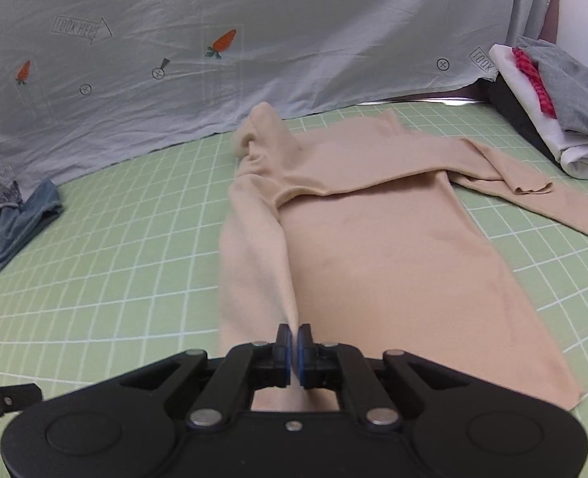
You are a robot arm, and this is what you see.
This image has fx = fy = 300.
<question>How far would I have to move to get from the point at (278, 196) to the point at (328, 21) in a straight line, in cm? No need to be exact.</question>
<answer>About 40 centimeters</answer>
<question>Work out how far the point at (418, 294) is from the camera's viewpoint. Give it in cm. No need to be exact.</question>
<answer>About 23 centimeters</answer>
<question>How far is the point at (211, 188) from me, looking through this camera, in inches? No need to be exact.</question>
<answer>About 16 inches</answer>
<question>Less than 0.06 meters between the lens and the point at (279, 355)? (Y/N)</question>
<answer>N</answer>
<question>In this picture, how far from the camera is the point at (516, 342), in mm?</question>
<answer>About 180 millimeters</answer>
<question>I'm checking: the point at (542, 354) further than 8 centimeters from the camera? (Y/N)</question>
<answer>Y</answer>
